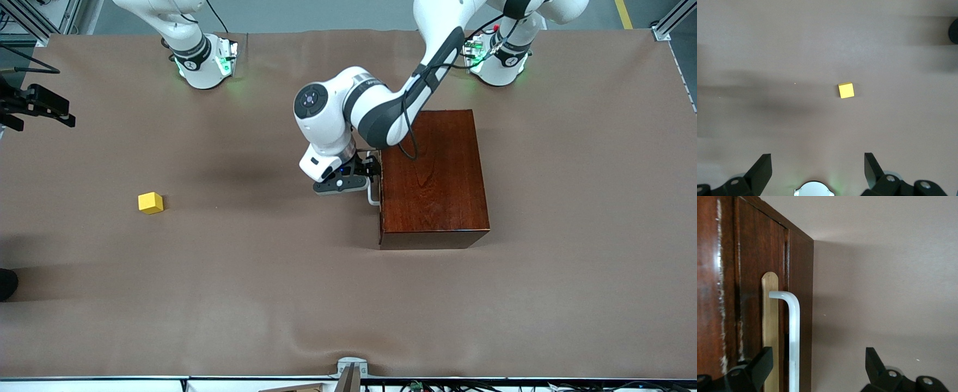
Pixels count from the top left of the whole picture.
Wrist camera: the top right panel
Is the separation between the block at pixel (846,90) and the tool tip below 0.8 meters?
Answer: Yes.
